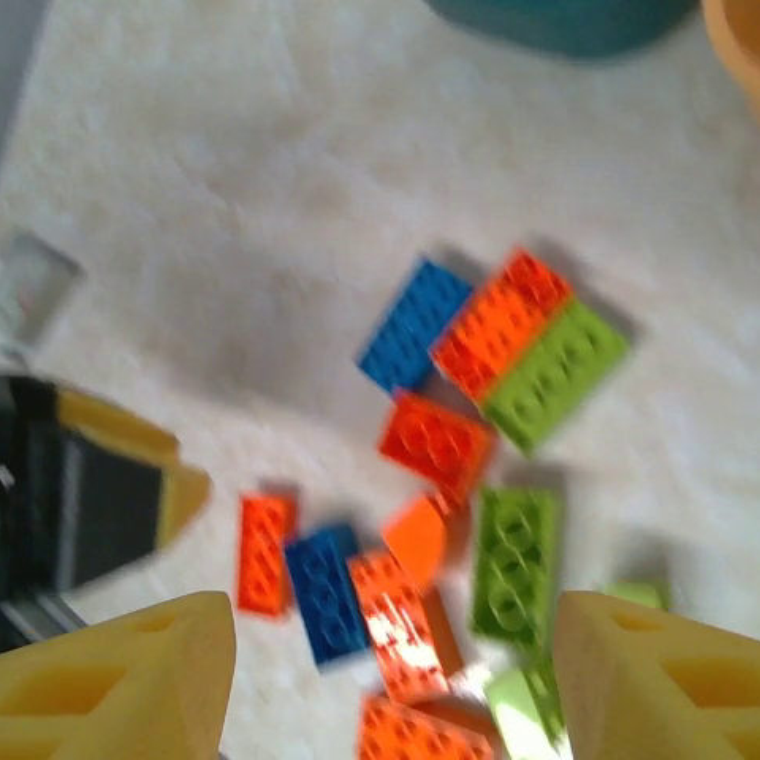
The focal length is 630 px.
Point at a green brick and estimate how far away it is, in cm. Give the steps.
Position in the image: (577, 349)
Edges: (501, 433), (602, 321)
Apparent span = √((602 − 501)² + (433 − 321)²) = 151 px
Real span ≈ 6.3 cm
Distance = focal length × real span ÷ apparent span = 630 × 6.3 ÷ 151 = 26.3 cm
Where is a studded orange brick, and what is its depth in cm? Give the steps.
Position in the image: (268, 515)
Edges: (264, 614), (269, 494)
Apparent span = √((269 − 264)² + (614 − 494)²) = 120 px
Real span ≈ 6.4 cm
Distance = focal length × real span ÷ apparent span = 630 × 6.4 ÷ 120 = 33.6 cm
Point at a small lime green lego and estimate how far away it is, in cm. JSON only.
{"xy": [521, 695], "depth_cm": 23.7}
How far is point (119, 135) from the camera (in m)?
0.466
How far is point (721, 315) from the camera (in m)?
0.245
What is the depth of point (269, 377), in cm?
36.1
